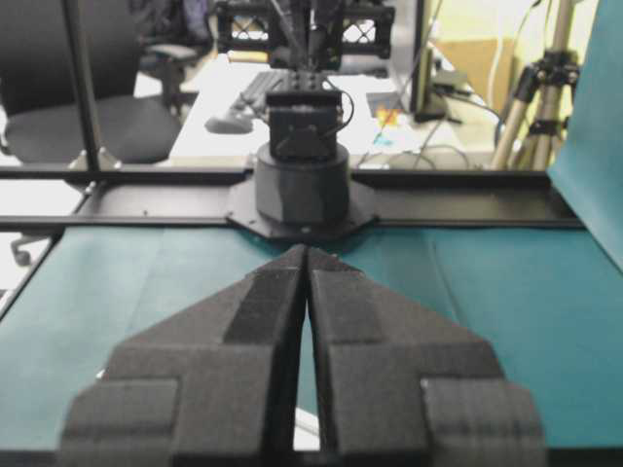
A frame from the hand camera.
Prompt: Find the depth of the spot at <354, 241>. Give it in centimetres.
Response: 79.0 centimetres

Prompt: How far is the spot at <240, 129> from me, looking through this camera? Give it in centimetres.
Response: 129.5 centimetres

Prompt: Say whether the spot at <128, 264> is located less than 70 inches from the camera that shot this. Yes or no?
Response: yes

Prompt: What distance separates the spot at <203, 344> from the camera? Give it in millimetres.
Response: 81 millimetres

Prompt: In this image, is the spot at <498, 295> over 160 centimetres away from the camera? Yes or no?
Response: no

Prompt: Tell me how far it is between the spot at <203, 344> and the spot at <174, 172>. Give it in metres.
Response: 0.895 metres

